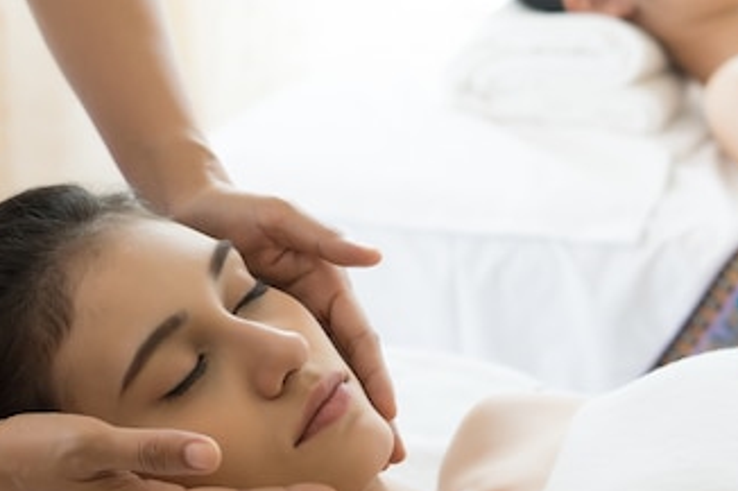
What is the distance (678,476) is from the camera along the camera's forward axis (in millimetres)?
1155

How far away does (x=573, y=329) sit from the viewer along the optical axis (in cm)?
215

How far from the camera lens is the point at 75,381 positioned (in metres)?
1.24

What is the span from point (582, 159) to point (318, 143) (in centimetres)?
38

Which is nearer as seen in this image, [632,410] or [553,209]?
[632,410]

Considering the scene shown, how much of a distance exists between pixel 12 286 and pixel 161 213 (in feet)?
0.61

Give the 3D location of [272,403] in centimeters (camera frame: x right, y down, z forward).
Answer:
(-7, 12, 122)

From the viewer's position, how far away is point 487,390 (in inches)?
69.6

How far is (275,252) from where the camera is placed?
1.39 metres

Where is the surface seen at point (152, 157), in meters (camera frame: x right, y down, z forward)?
(-0.19, -0.08, 1.46)

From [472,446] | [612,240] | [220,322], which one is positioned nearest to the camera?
[220,322]

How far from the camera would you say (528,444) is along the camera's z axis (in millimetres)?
1501

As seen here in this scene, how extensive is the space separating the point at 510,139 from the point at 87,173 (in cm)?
118

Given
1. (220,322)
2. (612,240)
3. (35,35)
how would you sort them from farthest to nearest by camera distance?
(35,35)
(612,240)
(220,322)

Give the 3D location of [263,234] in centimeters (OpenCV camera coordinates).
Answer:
(-9, -1, 139)

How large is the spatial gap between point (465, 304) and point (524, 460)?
2.46 feet

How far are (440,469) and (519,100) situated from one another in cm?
108

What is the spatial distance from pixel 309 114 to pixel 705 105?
0.60m

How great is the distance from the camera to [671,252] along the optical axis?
211 cm

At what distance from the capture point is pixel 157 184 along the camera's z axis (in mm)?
1466

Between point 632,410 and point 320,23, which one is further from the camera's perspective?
point 320,23

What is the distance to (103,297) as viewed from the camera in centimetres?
126
